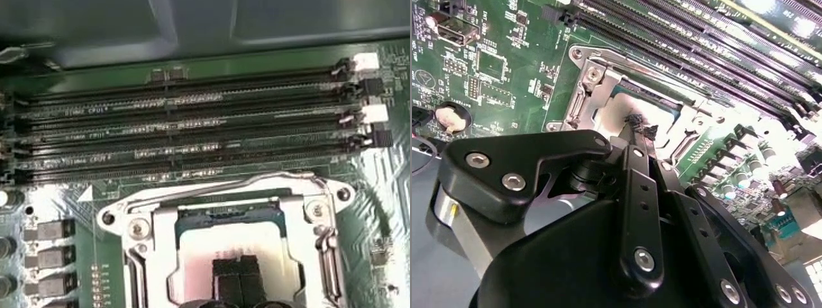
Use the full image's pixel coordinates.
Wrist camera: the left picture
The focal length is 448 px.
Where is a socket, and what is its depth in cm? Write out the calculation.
Pixel: (148, 271)
Opposite edges: (122, 243), (340, 249)
Size in the image = √((340 - 122)² + (249 - 243)²) = 218 px
Actual size ≈ 8.4 cm
Depth = focal length · actual size / size in the image = 448 · 8.4 / 218 = 17.3 cm
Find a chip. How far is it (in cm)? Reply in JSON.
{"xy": [200, 245], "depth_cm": 16.8}
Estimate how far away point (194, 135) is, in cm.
18.3
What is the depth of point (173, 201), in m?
0.177
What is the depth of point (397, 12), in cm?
16.9
